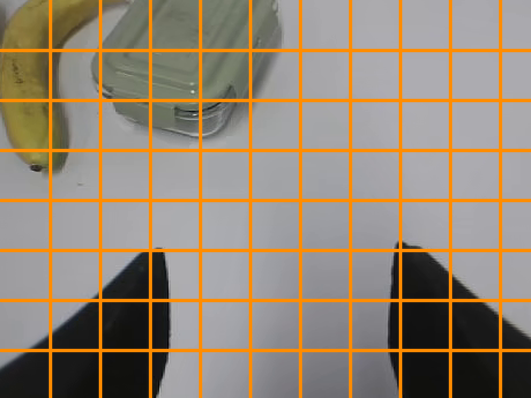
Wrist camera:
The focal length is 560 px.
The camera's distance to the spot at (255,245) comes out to 15 inches.
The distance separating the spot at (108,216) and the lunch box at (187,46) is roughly 5 inches.
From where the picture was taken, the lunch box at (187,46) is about 16 inches away.
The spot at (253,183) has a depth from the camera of 16 inches.
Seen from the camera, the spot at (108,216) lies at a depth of 15 inches.
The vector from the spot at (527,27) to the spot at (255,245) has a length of 12 inches.
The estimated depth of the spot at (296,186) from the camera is 16 inches.
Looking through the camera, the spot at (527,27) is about 19 inches away.
